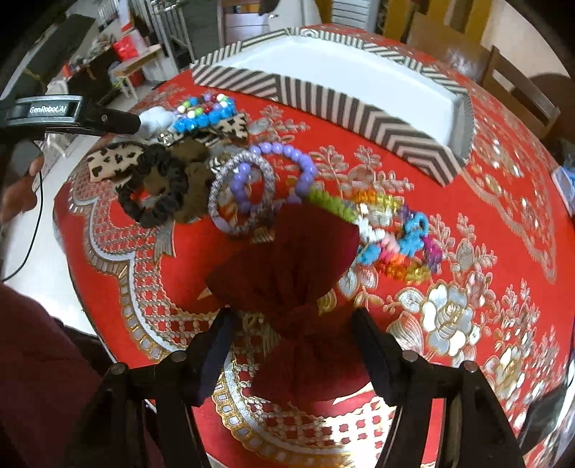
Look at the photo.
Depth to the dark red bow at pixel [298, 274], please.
0.113 m
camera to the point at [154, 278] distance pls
0.132 m
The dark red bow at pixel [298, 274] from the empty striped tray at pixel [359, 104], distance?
0.142 m
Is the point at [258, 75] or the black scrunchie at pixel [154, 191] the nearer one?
the black scrunchie at pixel [154, 191]
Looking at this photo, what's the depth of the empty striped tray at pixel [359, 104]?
0.140 m
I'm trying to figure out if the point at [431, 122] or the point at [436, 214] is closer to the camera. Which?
the point at [436, 214]
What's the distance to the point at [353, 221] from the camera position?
0.126 m
